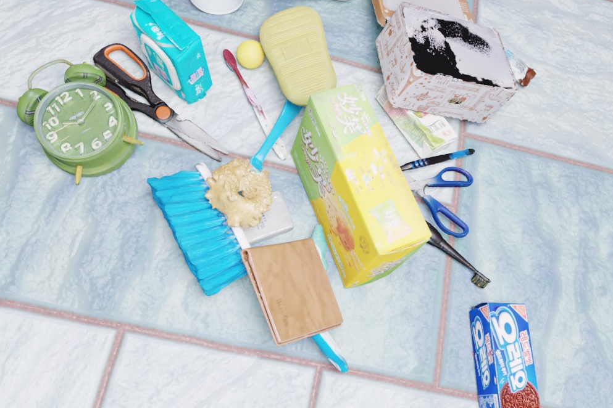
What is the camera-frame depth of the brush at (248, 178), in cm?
72.1
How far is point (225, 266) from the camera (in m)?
0.64
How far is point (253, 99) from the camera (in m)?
0.79
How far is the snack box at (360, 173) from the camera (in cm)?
69.6
